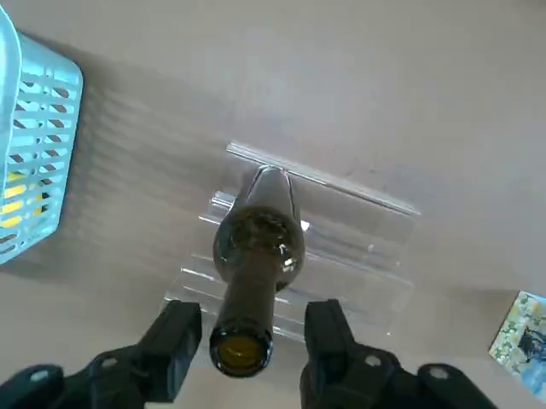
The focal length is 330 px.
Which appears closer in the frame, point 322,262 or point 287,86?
point 287,86

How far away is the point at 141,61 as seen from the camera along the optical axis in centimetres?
43.8

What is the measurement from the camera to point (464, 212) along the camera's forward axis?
1.612 feet

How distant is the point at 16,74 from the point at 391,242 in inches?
19.15

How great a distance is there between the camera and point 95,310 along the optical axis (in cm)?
52.3

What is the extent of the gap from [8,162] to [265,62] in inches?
12.51

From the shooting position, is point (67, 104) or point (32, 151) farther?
point (67, 104)

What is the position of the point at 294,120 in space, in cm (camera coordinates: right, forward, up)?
(2.6, 45.8, 12.2)

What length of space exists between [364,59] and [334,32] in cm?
5.3

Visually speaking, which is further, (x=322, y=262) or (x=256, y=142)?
(x=322, y=262)

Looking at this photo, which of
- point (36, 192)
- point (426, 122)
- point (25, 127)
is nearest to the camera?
point (25, 127)

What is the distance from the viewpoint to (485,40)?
43.7 cm

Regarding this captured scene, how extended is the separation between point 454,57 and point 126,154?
47.1cm

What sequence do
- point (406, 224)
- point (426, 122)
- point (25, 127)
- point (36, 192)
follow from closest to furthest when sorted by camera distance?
point (25, 127) → point (36, 192) → point (426, 122) → point (406, 224)

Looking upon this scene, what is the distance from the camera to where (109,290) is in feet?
1.688

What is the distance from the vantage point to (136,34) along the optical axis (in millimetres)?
431

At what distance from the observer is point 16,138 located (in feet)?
1.110

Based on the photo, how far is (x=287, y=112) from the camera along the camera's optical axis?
1.495ft

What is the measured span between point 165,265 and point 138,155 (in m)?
0.169

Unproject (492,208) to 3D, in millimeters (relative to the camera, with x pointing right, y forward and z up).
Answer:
(325, 490, 0)

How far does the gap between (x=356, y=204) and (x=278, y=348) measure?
0.885 feet

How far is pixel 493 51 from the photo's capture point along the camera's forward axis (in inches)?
17.32

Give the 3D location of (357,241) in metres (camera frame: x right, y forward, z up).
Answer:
(0.124, 0.500, -0.051)
